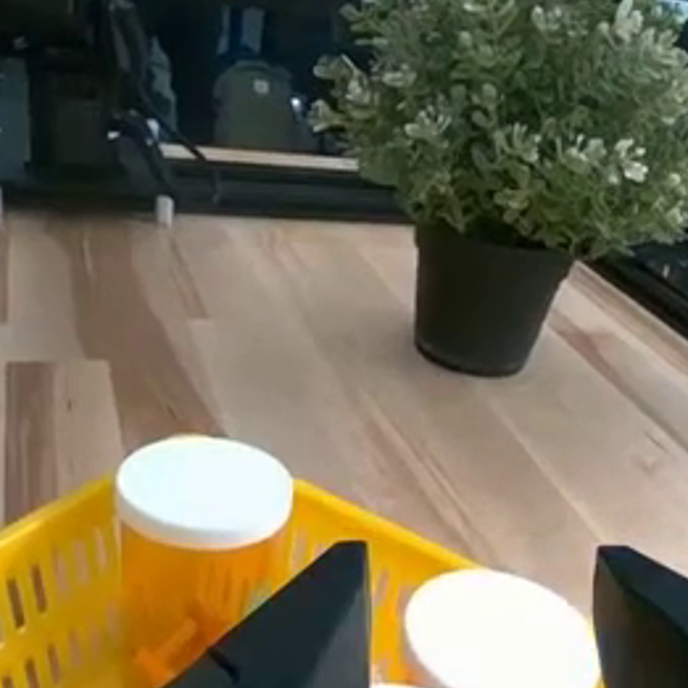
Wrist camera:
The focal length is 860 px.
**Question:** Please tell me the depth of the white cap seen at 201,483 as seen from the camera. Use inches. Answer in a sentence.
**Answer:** The z-distance from the camera to the white cap seen at 201,483 is 8.6 in.

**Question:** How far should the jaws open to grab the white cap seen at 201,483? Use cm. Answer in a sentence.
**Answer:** The estimated width of the white cap seen at 201,483 is 4.3 cm.

